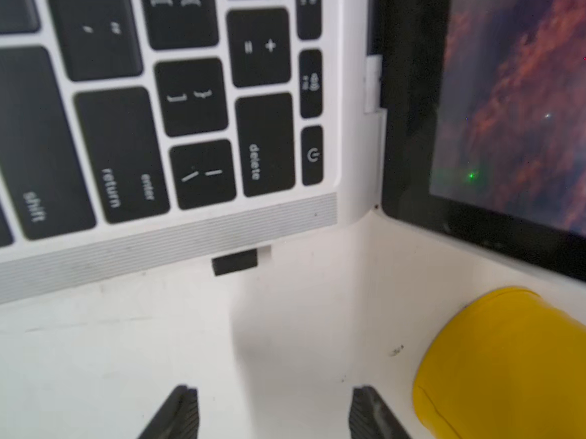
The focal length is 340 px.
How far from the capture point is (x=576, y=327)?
170mm

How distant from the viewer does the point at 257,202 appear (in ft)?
0.34

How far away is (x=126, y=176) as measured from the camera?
0.08 metres

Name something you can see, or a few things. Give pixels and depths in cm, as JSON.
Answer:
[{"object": "smooth yellow cylinder", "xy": [541, 398], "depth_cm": 14.3}, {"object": "wireless mouse receiver", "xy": [234, 261], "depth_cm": 10.9}]

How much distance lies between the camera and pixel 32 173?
7.6 cm

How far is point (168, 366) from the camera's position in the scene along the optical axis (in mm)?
118

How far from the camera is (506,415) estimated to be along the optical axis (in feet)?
0.47

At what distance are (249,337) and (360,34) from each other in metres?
0.10

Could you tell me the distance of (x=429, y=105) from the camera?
0.10 m

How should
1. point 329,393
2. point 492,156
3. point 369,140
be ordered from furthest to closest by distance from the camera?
1. point 329,393
2. point 369,140
3. point 492,156

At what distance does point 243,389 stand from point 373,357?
0.06 metres

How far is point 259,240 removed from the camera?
0.11 m

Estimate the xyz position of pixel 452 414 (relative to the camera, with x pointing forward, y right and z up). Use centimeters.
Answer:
(15.9, 7.0, -8.1)

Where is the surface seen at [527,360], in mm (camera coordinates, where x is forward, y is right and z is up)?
(155, 100, -56)

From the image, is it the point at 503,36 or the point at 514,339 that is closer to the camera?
the point at 503,36

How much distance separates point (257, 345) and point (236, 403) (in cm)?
2.7

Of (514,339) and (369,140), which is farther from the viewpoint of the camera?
(514,339)

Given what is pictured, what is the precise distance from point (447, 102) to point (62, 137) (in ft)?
0.32
